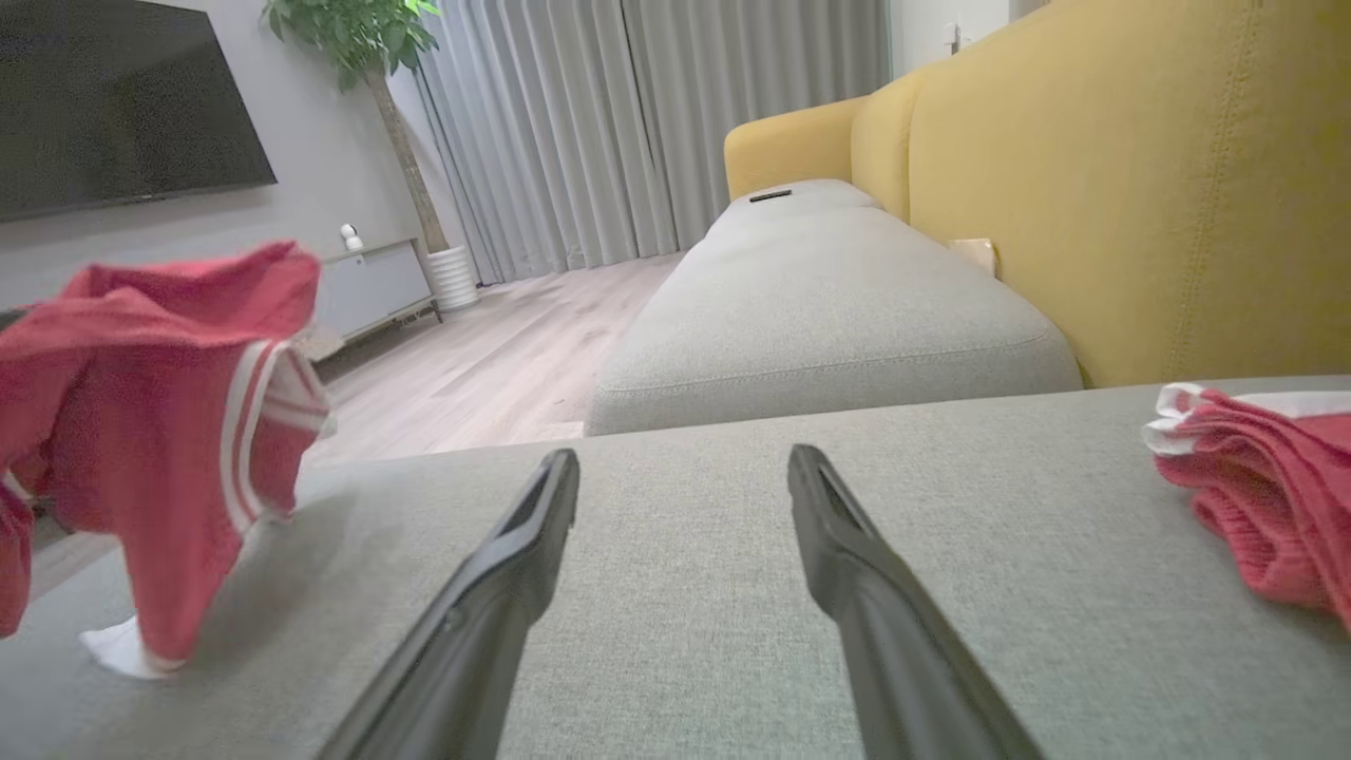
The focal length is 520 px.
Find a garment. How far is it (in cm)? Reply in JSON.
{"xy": [157, 421], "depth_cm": 23.6}
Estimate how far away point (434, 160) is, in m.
3.663
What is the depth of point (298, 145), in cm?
261.5
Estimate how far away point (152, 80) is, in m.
1.883
